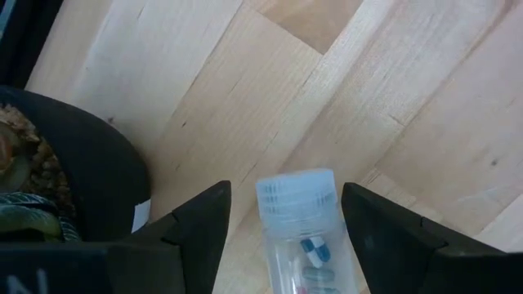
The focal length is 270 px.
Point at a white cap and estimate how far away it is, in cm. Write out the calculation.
Pixel: (297, 195)
Endpoints: (259, 211), (336, 198)
Apparent span = sqrt((336 - 259)^2 + (211 - 198)^2) = 78 px
Actual span ≈ 3.3 cm
Depth = focal length * actual span / apparent span = 270 * 3.3 / 78 = 11.4 cm
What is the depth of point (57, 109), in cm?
10.5
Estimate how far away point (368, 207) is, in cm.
8.2
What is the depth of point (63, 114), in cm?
10.5
